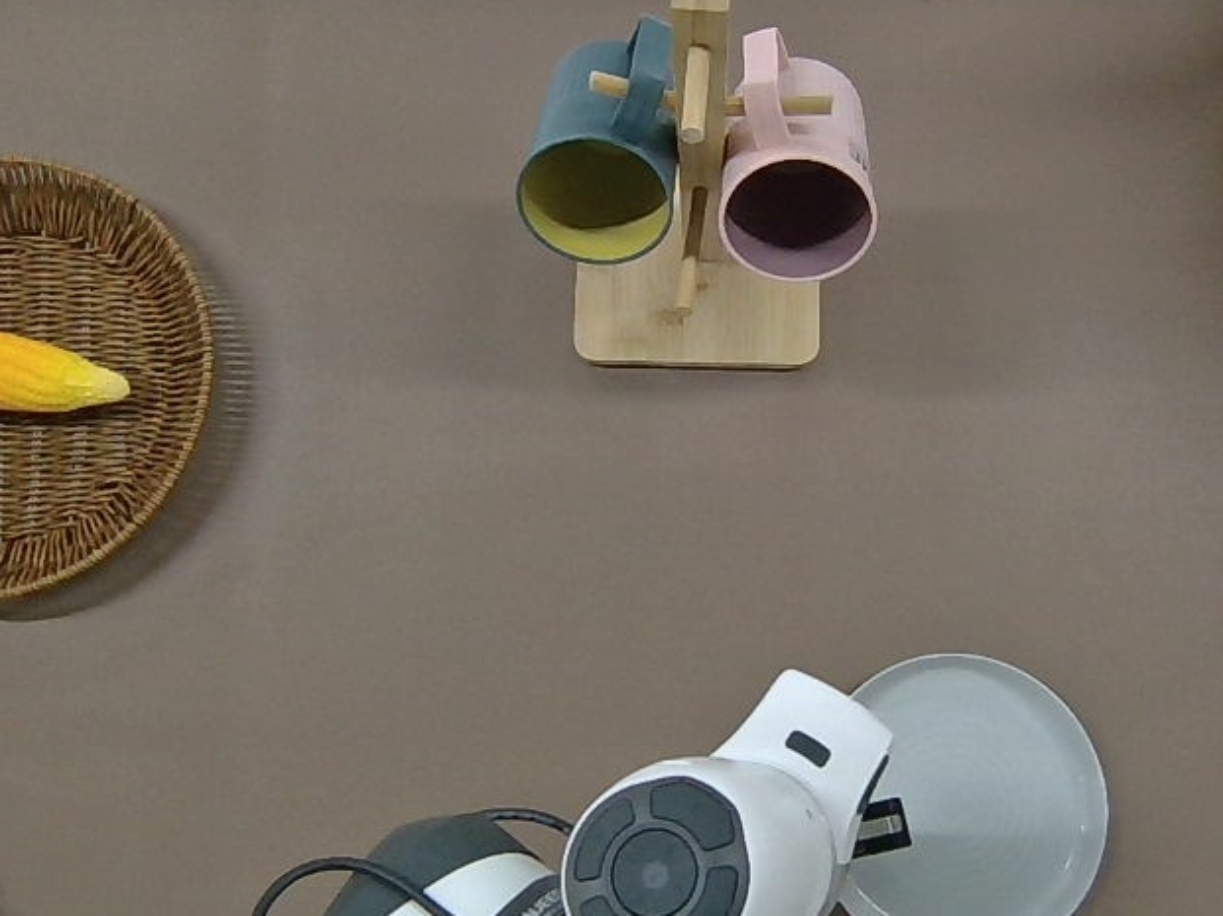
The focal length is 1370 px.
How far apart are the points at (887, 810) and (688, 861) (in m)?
0.269
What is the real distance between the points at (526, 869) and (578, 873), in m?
0.085
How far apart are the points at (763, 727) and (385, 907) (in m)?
0.189
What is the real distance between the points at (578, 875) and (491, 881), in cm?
7.7
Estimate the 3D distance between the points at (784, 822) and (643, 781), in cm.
6.2
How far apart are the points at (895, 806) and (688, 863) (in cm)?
27.0
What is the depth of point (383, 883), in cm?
55.1
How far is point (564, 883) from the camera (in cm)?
50.1
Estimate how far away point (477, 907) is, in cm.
54.9
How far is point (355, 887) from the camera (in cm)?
55.4
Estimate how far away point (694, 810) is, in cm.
50.2
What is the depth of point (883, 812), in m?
0.743
